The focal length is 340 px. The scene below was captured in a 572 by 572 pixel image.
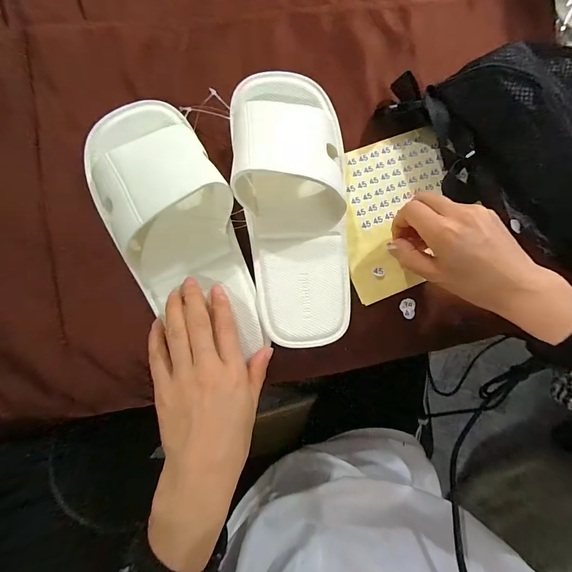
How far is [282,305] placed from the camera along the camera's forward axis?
0.324m

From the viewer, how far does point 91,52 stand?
13.95 inches

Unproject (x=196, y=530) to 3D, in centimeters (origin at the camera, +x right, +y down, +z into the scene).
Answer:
(-6.0, 16.5, 23.7)

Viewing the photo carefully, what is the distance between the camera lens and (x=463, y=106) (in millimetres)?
356

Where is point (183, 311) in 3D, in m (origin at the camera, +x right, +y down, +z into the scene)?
(-0.089, 0.022, 0.297)

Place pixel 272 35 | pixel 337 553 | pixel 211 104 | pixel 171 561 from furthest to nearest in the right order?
1. pixel 272 35
2. pixel 211 104
3. pixel 337 553
4. pixel 171 561

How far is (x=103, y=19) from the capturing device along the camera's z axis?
0.361m

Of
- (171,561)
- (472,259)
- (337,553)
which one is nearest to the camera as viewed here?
(171,561)

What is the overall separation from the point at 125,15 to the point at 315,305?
0.379 m

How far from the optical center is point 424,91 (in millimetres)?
364

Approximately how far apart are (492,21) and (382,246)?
0.309m

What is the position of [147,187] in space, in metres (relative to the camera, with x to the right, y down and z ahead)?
(-0.125, -0.089, 0.304)

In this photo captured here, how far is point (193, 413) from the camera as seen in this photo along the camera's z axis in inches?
10.03

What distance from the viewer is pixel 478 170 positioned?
1.196 feet

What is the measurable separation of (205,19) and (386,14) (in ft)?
0.681

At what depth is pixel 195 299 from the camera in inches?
11.89

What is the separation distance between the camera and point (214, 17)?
0.376 metres

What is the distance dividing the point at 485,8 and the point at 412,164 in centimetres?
21.9

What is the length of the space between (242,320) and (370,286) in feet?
0.442

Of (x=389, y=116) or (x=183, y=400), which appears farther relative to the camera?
(x=389, y=116)

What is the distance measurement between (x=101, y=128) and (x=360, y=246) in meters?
0.273

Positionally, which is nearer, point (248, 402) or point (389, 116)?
point (248, 402)

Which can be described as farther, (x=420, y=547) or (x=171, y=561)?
(x=420, y=547)
